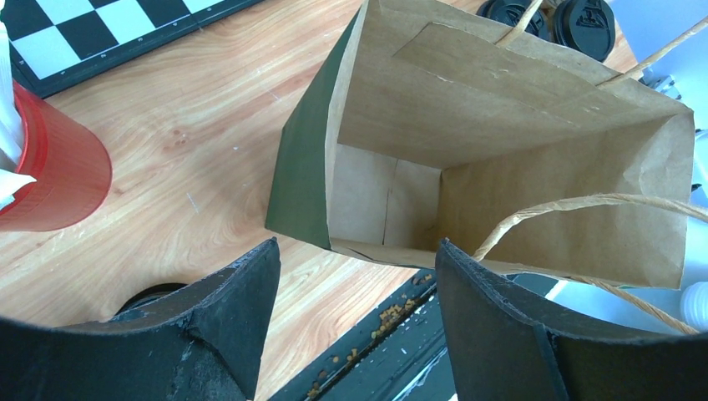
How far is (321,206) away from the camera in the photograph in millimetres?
162

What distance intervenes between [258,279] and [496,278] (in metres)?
0.07

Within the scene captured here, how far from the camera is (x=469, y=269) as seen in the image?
0.11 meters

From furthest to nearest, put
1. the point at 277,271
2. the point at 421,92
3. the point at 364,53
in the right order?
the point at 421,92
the point at 364,53
the point at 277,271

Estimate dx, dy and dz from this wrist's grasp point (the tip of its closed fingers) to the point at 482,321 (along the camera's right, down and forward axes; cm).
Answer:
(3.3, 1.3, -5.7)

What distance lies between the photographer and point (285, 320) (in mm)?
387

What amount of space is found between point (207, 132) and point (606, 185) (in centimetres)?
36.0

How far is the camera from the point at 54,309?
0.32 meters

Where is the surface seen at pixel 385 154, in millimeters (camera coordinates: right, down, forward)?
(30, -60, 440)

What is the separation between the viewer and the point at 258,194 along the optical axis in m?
0.39

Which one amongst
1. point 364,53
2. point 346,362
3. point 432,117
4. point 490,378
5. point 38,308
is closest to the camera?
point 490,378

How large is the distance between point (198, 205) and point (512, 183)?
0.31 meters

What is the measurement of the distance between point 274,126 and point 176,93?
10.2cm

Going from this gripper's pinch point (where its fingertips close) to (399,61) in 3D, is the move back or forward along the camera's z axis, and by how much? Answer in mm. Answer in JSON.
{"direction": "forward", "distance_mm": 67}

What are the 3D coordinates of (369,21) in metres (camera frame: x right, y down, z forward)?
(0.004, -0.091, 0.178)

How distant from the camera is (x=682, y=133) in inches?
8.67

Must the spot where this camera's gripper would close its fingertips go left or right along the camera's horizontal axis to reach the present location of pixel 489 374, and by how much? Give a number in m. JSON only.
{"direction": "right", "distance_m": 0.033}

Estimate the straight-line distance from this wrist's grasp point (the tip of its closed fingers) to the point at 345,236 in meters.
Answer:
0.27

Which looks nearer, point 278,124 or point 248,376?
point 248,376

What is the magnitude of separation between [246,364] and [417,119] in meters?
0.24

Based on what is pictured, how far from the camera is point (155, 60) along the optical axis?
1.182 feet

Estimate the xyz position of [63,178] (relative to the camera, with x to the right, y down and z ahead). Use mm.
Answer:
(-205, -18, 246)

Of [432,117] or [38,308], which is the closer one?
[432,117]

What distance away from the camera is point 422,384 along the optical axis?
433 millimetres

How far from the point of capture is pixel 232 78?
0.39m

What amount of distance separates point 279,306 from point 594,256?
29.5cm

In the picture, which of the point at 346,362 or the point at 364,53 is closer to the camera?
the point at 364,53
